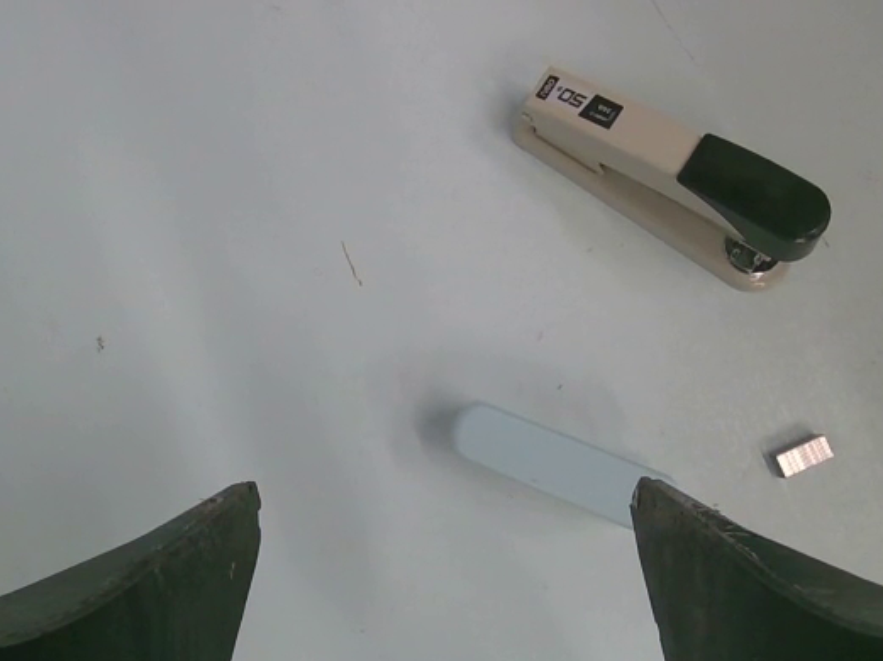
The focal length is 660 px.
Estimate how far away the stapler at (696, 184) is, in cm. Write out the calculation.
Actual size ≈ 14.4 cm
Edges: (540, 82), (805, 256)
Size in the image = √((805 - 540)² + (256 - 82)²) = 317 px
Distance from the camera = focal length × actual size / size in the image = 660 × 14.4 / 317 = 30.0 cm
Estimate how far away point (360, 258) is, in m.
0.337
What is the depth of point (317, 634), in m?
0.330
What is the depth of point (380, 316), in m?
0.335
